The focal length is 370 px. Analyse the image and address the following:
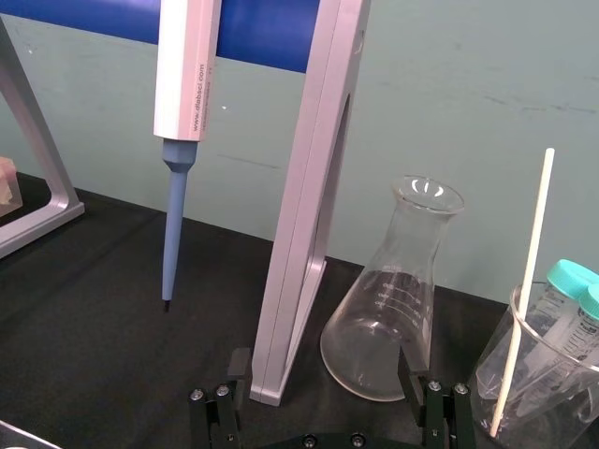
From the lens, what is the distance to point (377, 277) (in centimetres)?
23.0

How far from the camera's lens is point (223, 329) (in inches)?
11.77

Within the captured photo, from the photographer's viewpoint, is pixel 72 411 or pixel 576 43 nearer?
pixel 72 411

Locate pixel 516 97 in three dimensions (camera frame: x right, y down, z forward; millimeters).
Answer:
(289, -180, 496)

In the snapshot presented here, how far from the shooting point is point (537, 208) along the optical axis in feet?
0.754

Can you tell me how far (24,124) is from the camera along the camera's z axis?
1.088 feet

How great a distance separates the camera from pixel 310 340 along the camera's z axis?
0.301 m

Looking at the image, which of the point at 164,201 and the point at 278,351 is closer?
the point at 278,351

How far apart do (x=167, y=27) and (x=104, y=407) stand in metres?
0.226

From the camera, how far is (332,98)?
18.8 cm

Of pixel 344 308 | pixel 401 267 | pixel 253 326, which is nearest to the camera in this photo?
pixel 401 267

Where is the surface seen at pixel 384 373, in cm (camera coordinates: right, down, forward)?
(5.3, 9.4, 24.0)

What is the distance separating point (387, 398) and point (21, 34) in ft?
2.828

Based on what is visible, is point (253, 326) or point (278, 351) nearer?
point (278, 351)

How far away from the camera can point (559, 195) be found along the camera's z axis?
53.8cm

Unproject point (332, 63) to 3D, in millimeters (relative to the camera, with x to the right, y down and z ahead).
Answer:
(15, -84, 184)

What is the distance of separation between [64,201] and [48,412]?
23.9 cm

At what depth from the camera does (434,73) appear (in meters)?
0.508

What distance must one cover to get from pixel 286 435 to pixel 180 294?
155mm

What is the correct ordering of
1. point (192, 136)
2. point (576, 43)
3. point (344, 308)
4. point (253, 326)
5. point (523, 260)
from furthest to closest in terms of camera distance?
point (523, 260), point (576, 43), point (253, 326), point (344, 308), point (192, 136)

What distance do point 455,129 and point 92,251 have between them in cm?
49.3

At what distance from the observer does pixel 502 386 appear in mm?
221

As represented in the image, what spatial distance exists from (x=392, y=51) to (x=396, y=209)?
0.384 meters
